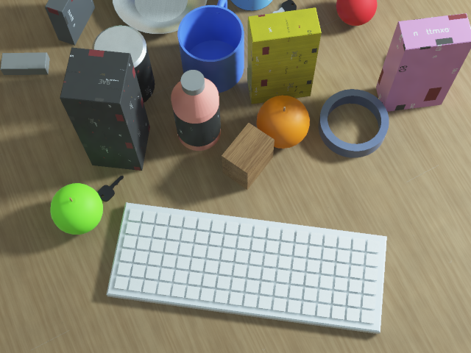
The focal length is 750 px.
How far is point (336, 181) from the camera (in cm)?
105.5
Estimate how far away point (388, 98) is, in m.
1.06
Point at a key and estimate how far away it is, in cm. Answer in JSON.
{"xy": [287, 6], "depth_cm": 115.9}
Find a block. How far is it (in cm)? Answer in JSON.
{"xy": [25, 63], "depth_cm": 111.0}
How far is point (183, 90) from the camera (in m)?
0.96
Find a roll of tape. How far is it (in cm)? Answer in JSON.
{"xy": [360, 100], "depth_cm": 108.7}
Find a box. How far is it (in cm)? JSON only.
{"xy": [282, 54], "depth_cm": 98.2}
